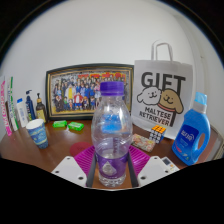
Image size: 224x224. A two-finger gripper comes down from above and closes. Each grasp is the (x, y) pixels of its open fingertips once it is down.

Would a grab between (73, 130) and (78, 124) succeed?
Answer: Yes

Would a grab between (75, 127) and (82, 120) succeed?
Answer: No

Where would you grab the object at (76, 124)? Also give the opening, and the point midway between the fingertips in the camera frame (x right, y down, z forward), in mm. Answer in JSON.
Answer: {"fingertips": [[76, 132], [85, 124]], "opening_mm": 84, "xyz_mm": [-160, 86, 424]}

